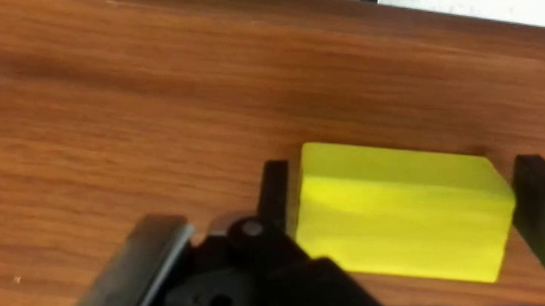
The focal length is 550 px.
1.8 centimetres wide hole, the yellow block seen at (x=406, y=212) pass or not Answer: no
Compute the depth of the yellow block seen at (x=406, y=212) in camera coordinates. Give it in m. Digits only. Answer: 0.154
